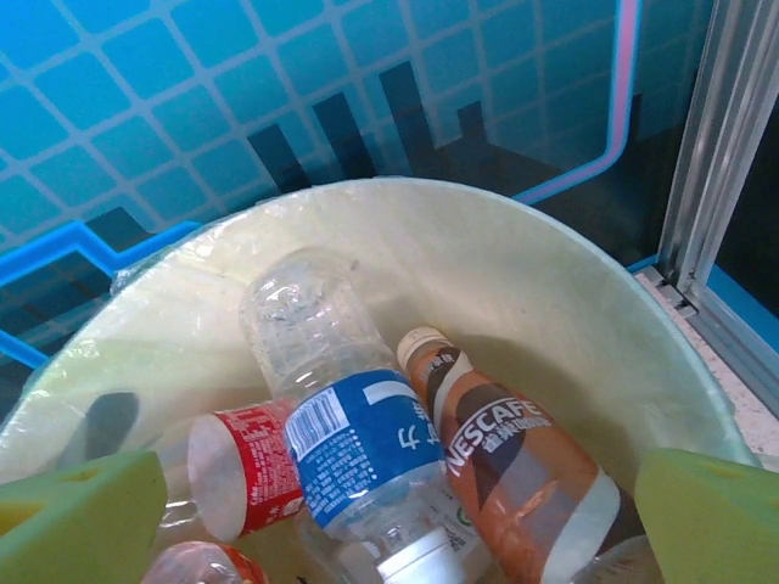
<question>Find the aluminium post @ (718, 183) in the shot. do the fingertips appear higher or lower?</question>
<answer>lower</answer>
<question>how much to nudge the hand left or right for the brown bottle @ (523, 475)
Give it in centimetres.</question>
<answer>5.0 right</answer>
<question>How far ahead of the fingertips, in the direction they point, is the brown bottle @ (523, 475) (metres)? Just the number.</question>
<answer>0.067</answer>
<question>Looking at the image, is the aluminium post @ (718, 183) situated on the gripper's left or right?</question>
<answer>right</answer>
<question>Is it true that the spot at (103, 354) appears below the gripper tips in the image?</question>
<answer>no</answer>
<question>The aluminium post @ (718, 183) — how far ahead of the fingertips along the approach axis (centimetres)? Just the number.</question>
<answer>32.4</answer>
